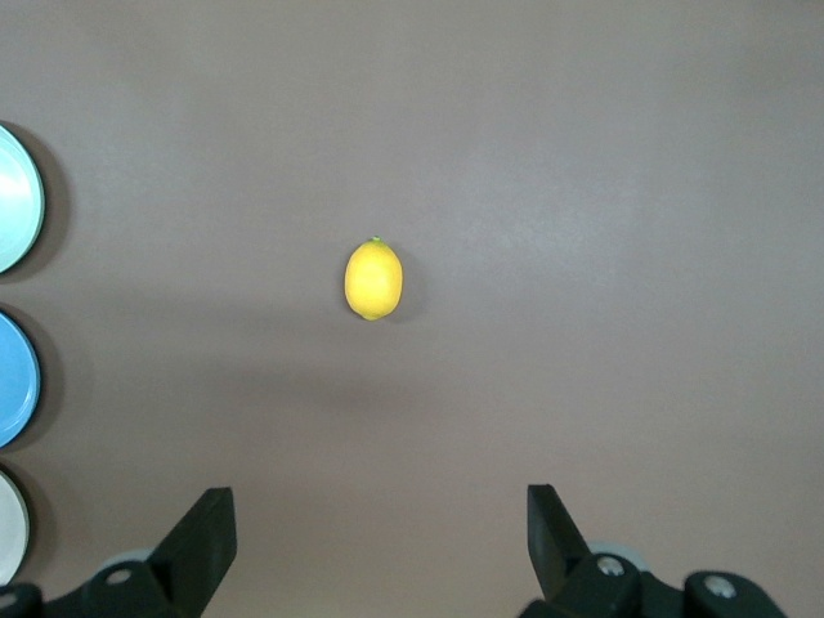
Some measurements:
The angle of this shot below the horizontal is 84 deg.
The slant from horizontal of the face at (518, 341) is 0 deg.
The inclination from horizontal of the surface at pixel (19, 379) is 6 deg.
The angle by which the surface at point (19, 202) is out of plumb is 88 deg.
